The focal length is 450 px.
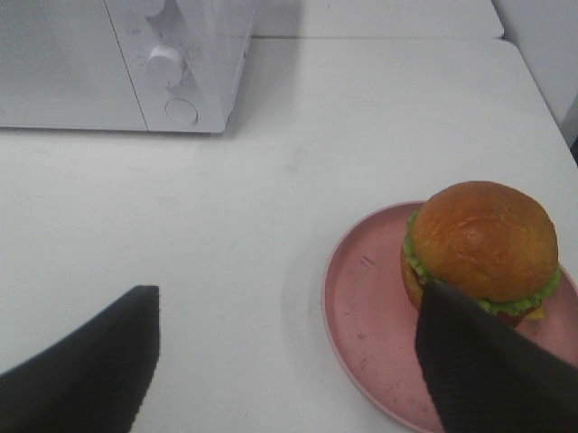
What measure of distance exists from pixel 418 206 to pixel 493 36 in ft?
1.329

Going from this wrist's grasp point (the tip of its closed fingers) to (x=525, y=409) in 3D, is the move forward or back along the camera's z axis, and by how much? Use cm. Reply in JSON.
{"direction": "back", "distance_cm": 4.8}

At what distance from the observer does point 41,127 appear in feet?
1.882

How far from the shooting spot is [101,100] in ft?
1.676

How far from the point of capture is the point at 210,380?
0.358 m

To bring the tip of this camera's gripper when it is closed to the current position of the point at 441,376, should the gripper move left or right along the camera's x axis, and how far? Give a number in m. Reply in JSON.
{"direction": "right", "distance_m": 0.035}

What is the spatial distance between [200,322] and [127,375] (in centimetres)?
30.4

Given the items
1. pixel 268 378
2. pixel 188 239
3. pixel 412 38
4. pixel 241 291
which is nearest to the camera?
pixel 268 378

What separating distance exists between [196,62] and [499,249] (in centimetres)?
33.3

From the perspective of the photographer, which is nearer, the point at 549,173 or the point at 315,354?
the point at 315,354

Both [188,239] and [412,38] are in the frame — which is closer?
[188,239]

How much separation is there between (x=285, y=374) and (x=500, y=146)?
360mm

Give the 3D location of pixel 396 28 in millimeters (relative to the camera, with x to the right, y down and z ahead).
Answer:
(168, -268, 711)

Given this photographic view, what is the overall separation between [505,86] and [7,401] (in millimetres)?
656

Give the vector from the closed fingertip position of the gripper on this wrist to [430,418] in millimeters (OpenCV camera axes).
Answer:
(103, 128, 212)

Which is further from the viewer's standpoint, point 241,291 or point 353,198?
point 353,198

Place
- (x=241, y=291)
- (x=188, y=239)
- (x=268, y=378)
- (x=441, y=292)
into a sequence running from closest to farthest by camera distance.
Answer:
(x=441, y=292)
(x=268, y=378)
(x=241, y=291)
(x=188, y=239)

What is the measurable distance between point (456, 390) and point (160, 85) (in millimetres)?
457

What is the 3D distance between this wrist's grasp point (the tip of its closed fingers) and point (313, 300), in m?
0.287

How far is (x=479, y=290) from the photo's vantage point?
31.8cm

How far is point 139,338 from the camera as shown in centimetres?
10.3

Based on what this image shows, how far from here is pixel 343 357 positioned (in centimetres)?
35.7

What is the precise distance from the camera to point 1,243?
456mm

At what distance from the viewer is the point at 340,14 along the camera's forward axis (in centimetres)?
74.7

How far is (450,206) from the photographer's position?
33.9 cm

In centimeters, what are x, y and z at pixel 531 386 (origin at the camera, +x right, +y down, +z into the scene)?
(3.8, 3.0, 7.2)

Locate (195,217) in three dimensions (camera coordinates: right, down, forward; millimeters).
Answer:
(-97, 19, 468)
